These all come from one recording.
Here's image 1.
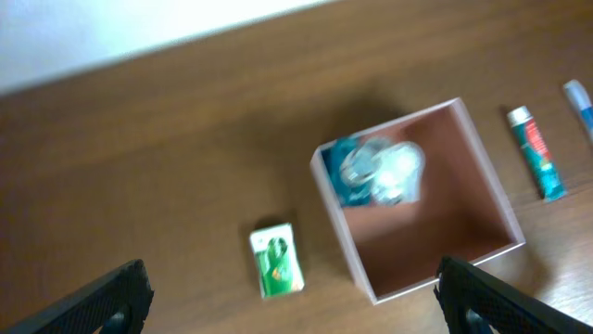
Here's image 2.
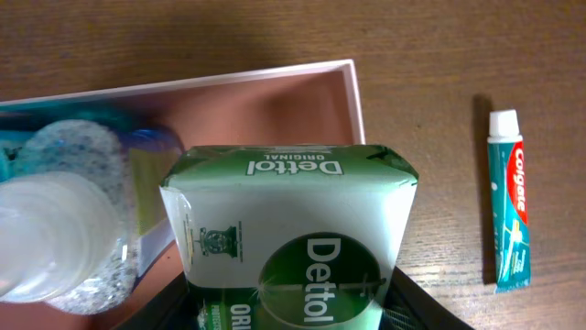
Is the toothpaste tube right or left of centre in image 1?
Right.
